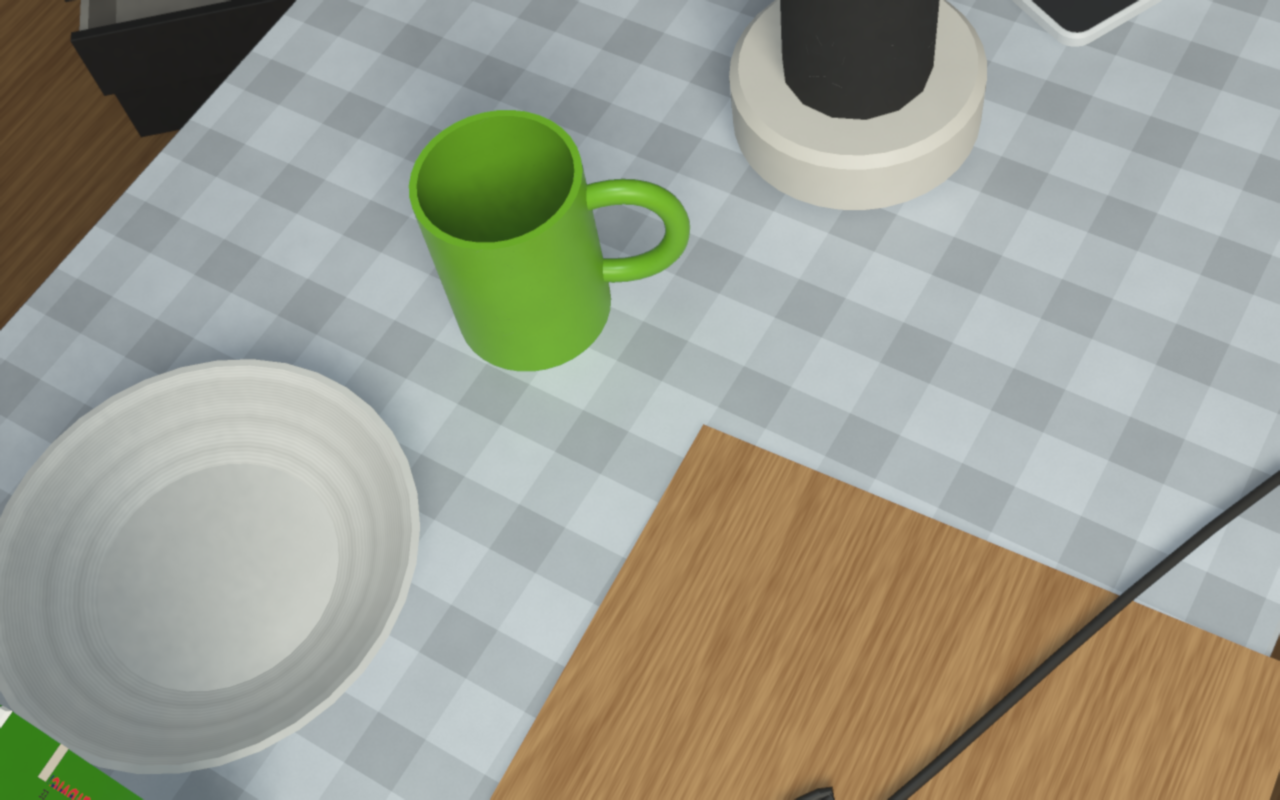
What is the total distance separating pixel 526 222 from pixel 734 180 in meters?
0.09

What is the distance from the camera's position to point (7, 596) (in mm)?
555

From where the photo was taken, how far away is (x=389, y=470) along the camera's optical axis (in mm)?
564

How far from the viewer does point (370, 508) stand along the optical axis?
1.858 ft

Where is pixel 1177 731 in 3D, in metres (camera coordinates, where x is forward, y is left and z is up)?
(0.503, -0.183, -0.113)

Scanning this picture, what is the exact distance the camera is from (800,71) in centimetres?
59.9

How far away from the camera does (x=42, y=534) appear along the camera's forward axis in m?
0.57

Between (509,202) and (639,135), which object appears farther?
(639,135)

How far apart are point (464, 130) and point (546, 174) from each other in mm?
40

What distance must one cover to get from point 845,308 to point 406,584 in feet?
0.69

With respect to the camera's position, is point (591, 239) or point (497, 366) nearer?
point (591, 239)

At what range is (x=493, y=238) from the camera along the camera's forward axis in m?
0.62

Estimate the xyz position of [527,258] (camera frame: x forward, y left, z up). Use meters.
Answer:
(0.539, 0.041, 0.052)

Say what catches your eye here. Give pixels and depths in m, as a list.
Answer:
- plate (203, 565): 0.572 m

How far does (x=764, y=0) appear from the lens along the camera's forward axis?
2.274 feet

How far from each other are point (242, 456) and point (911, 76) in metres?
0.31

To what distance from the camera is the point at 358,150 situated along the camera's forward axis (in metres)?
0.67
